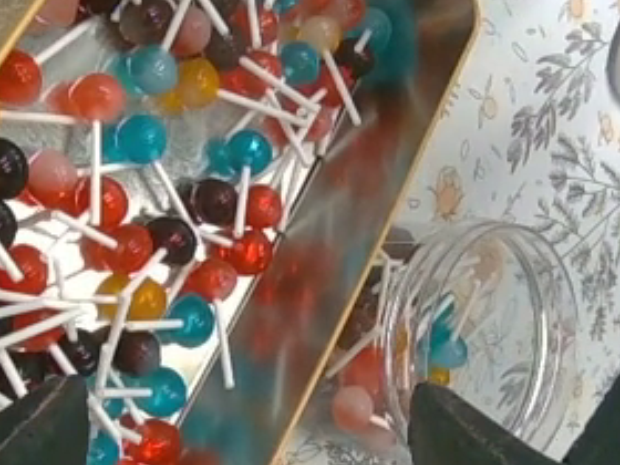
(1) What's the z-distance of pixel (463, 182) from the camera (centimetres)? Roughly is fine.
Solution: Looks like 36 cm.
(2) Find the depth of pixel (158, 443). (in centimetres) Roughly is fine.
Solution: Depth: 24 cm.
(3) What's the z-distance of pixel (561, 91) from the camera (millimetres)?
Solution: I'd say 417 mm.
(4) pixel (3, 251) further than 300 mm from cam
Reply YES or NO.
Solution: NO
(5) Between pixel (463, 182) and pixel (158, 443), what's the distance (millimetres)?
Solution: I get 182 mm.
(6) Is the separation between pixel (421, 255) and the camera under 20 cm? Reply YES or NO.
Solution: NO
